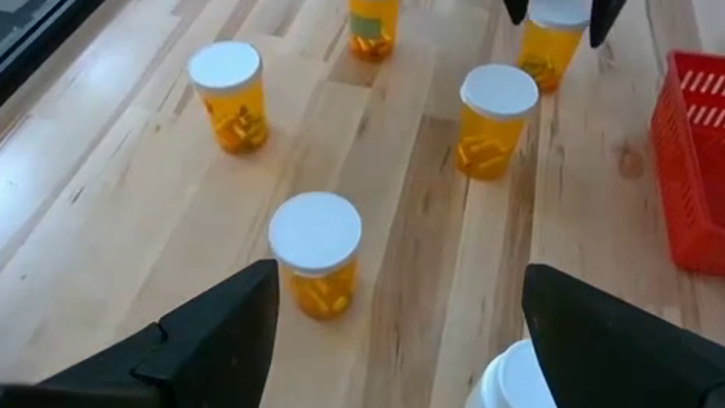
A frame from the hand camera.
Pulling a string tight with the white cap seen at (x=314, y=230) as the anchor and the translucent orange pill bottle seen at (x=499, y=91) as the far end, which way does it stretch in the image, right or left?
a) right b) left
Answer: a
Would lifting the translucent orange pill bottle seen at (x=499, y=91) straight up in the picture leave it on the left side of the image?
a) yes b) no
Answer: b
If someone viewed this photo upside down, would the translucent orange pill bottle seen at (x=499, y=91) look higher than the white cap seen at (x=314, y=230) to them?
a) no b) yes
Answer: a
